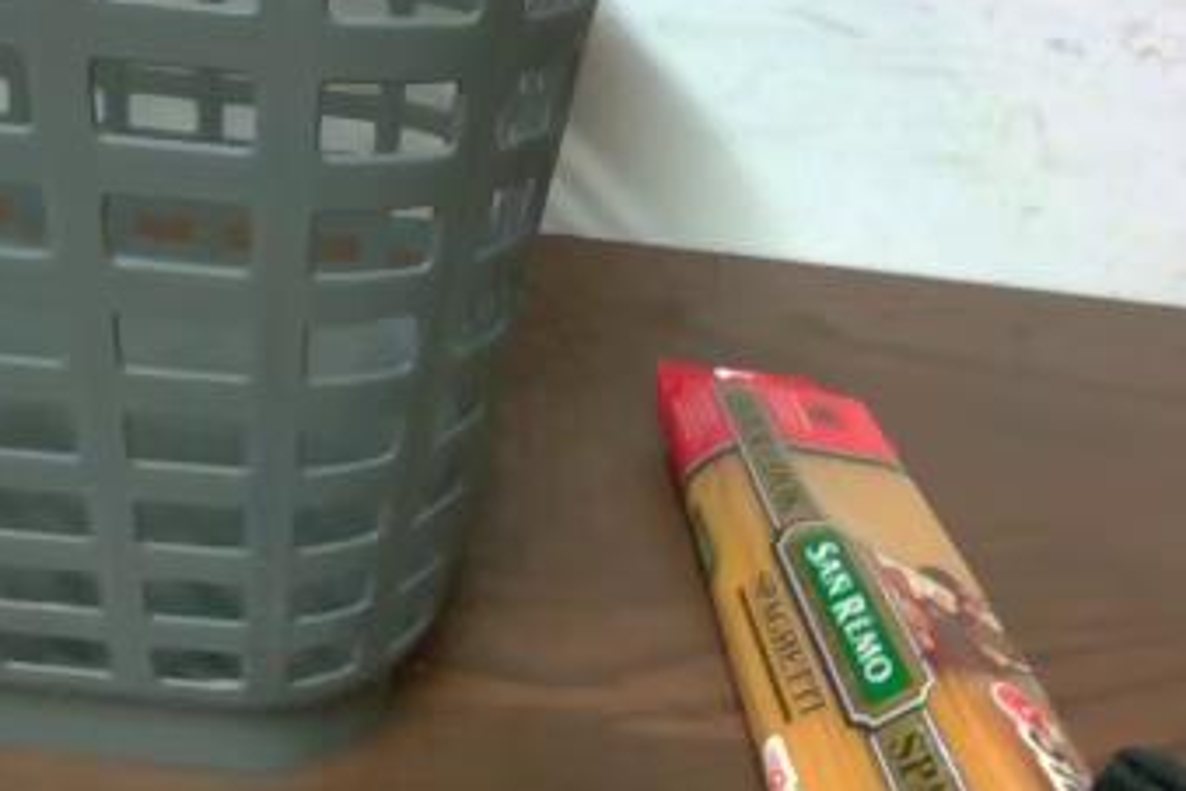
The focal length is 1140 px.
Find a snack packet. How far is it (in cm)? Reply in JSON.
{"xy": [921, 764], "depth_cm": 28.3}
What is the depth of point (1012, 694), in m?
0.30
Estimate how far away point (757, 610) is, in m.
0.35
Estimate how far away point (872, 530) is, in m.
0.36
